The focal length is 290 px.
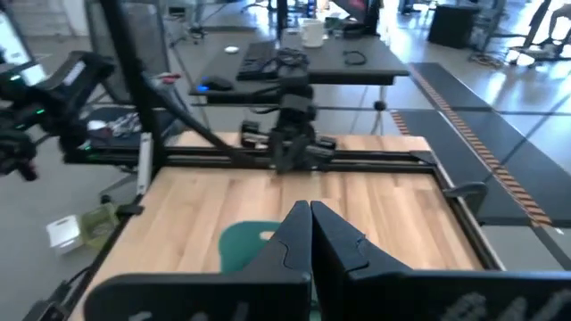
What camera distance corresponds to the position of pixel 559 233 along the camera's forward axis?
165.4 centimetres

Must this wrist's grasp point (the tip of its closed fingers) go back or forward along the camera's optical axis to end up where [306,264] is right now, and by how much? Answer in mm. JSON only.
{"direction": "back", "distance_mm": 47}

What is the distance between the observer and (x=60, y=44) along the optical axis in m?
3.97

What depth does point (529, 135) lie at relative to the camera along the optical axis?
248.4cm

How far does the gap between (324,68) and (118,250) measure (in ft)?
2.71

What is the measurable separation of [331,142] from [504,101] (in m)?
3.42

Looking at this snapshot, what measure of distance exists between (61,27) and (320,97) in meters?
3.99

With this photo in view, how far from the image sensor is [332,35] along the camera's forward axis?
1.38 m

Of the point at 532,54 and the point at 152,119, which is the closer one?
the point at 152,119

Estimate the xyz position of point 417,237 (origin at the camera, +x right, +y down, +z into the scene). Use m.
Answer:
(0.278, 0.158, 0.596)

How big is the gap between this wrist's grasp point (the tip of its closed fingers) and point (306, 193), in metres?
0.60

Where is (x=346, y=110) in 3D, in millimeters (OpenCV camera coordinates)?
(623, -505, 2840)

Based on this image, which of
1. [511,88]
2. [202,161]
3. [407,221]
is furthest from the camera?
[511,88]

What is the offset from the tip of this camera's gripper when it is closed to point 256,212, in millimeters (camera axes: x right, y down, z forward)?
(-71, 98, 545)

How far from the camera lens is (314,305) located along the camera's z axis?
17.33 inches

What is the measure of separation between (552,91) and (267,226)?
13.777 feet

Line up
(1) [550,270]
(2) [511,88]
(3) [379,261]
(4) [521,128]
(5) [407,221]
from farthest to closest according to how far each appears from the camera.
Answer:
(2) [511,88] → (4) [521,128] → (1) [550,270] → (5) [407,221] → (3) [379,261]

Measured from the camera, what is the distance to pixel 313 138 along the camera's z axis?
0.56 metres

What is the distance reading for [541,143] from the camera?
240.5 cm

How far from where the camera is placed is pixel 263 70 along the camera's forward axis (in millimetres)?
1144

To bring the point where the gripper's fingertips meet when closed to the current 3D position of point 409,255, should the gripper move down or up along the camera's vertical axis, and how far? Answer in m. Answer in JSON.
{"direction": "down", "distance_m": 0.166}

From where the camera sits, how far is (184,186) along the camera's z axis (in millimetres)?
725

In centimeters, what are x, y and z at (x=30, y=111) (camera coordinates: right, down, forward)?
(-54.1, -10.6, 61.2)

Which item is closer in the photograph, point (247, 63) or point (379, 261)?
point (379, 261)

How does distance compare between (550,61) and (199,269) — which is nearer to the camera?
(199,269)

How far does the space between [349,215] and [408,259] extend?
0.15 meters

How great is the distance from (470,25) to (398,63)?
428.6 cm
